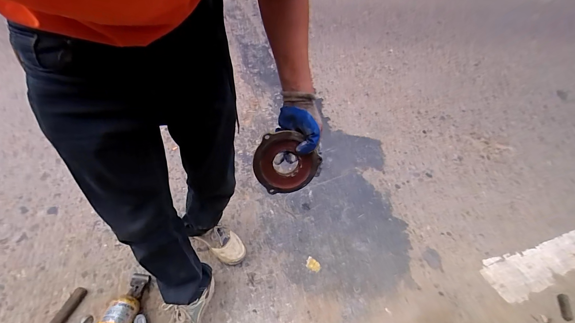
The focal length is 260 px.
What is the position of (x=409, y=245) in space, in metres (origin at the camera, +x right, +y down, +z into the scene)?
(0.591, 0.406, 1.262)

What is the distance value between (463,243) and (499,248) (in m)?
0.22

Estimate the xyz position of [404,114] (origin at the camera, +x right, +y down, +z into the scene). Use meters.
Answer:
(0.825, -0.330, 1.837)

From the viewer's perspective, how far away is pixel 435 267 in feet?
3.88

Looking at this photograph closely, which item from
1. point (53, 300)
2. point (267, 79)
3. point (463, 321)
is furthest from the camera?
point (267, 79)

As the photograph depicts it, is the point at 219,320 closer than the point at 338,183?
Yes

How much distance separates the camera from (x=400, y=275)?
3.690ft

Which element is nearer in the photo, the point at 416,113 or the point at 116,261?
the point at 116,261

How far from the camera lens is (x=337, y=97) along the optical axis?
1797mm

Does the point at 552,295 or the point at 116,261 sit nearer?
the point at 116,261

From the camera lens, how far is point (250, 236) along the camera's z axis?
114.8cm

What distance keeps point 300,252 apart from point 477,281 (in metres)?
0.80

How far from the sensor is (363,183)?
4.796 ft

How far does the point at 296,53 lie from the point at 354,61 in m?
1.64

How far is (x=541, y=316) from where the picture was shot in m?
1.06

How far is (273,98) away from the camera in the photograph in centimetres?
164.8

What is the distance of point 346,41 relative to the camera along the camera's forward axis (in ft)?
6.59

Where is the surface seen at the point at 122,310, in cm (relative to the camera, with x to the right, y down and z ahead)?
(-52.1, 47.1, 82.4)

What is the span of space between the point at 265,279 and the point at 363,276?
41.2 cm

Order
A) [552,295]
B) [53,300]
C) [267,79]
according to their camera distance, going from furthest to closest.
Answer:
[267,79] → [552,295] → [53,300]

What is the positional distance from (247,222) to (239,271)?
8.57 inches

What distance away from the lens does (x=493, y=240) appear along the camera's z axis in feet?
4.66

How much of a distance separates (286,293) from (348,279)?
10.39 inches
